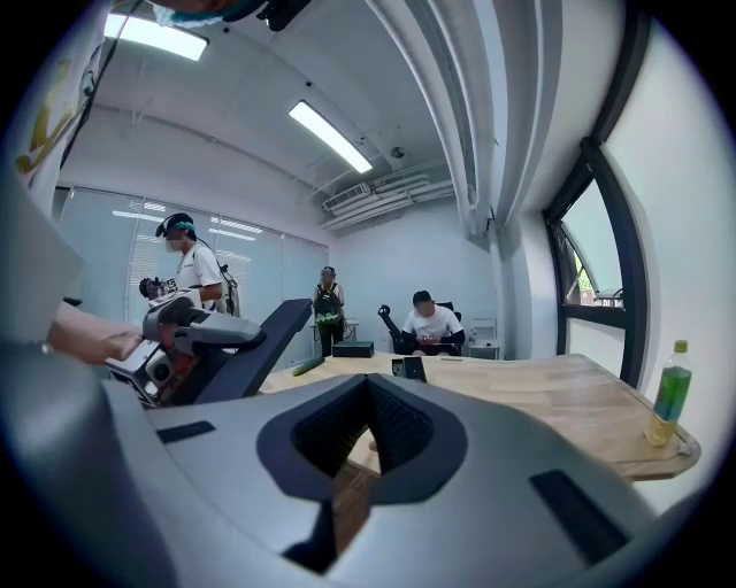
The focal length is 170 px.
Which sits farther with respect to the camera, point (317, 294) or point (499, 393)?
point (317, 294)

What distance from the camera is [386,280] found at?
311.6cm

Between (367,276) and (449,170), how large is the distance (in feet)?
7.476

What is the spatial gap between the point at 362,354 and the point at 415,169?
105.07 inches

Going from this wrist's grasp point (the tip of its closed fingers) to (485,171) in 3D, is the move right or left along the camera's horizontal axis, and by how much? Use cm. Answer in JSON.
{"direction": "right", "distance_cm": 87.1}

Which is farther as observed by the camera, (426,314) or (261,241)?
(261,241)

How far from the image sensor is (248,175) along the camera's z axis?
217.1 centimetres

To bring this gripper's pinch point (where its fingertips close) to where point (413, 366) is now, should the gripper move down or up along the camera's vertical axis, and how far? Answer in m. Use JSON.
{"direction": "down", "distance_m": 0.224}

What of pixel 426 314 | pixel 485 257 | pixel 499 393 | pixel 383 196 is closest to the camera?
pixel 499 393

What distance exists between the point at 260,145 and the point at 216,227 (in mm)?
1385

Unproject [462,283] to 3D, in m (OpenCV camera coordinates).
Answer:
(1.426, -0.106, 2.433)

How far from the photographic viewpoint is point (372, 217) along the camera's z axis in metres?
3.390

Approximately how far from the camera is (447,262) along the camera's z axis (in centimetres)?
256.5

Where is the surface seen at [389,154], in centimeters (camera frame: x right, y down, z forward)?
(30.3, -197.3, 213.7)

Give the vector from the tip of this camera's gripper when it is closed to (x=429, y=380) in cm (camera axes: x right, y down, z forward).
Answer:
(24.5, 30.1, 50.6)

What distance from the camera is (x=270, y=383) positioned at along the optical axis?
0.647 metres

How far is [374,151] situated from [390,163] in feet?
1.018

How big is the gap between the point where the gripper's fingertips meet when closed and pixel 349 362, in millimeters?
879

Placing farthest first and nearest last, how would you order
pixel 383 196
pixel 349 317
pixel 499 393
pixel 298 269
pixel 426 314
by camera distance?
pixel 349 317, pixel 298 269, pixel 383 196, pixel 426 314, pixel 499 393

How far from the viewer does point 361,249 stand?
3.463 m

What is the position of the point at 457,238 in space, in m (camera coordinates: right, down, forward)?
(1.391, -0.815, 2.495)

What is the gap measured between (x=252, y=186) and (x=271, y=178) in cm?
43.9

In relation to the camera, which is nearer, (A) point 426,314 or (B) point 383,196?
(A) point 426,314

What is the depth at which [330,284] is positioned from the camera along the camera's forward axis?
95.59 inches

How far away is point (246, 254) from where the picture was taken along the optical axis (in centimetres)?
227.3

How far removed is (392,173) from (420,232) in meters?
1.076

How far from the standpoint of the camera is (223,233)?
6.448 ft
